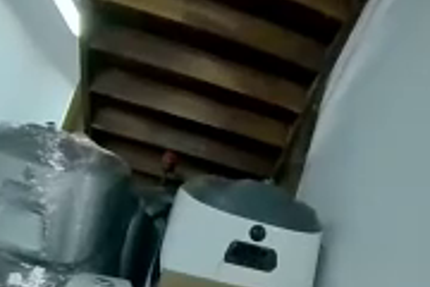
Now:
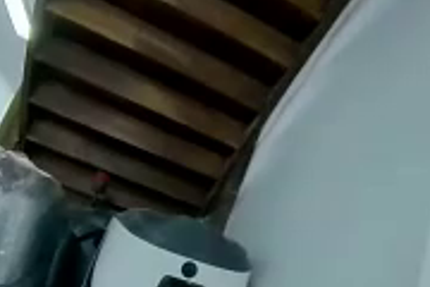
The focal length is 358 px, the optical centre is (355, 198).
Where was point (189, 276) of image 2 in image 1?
[258, 239]
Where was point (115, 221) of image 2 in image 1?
[181, 191]
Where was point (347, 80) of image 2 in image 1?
[407, 24]
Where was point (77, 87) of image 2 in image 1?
[134, 69]
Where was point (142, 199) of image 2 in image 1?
[211, 174]
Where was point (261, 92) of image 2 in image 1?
[318, 50]
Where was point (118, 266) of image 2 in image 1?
[185, 234]
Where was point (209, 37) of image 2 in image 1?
[258, 0]
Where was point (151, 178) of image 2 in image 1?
[219, 153]
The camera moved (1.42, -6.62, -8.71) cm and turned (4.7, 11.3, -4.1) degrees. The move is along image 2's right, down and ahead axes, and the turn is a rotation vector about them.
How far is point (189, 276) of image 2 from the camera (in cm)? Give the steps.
Match in image 1: (258, 239)
Lens distortion: too large to triangulate
Depth ≈ 108.6 cm
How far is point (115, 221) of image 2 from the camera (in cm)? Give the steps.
Match in image 1: (181, 191)
Lens distortion: too large to triangulate
Depth ≈ 110.8 cm
